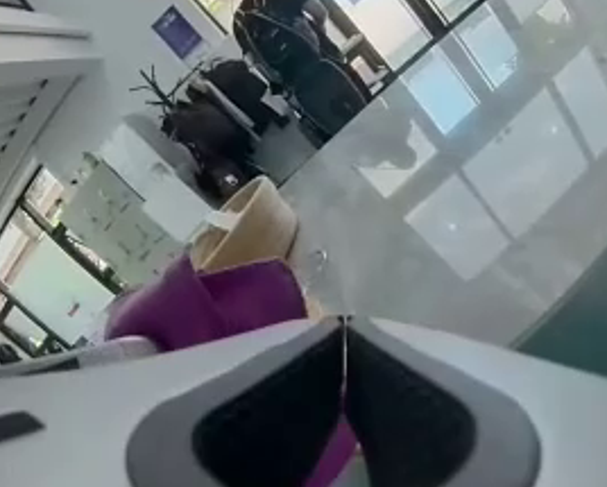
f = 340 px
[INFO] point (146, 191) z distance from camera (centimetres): 304
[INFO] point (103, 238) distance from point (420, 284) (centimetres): 367
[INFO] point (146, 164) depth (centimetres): 290
